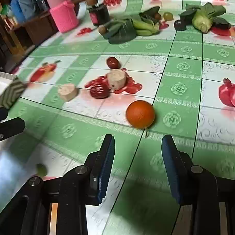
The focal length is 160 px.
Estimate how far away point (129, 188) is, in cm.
13.6
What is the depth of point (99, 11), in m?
0.41
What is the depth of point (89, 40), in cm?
37.5
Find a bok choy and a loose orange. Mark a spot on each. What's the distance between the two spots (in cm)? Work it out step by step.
Bok choy: at (204, 19), depth ~ 28.4 cm
Loose orange: at (140, 113), depth ~ 16.1 cm
Gap across the image ~ 23.2 cm
Depth gap = 28.4 - 16.1 = 12.3 cm
Total distance = sqrt(gap across the image**2 + depth gap**2) = sqrt(23.2**2 + 12.3**2) = 26.3 cm
